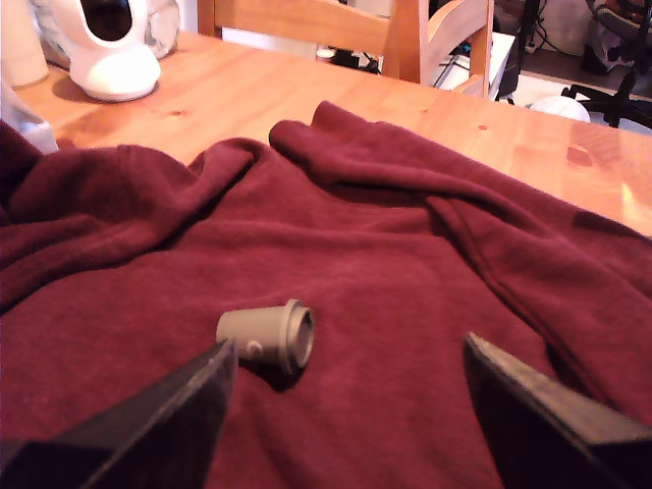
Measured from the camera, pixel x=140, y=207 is 28.5 centimeters away.
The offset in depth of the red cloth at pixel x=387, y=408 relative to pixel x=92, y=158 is -6.1 centimeters.
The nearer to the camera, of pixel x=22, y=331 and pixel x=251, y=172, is pixel x=22, y=331.
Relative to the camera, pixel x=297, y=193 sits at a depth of 32.8 centimeters.
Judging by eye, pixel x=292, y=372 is 22.5 centimeters from the camera.
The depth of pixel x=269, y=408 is 21.2 centimeters.
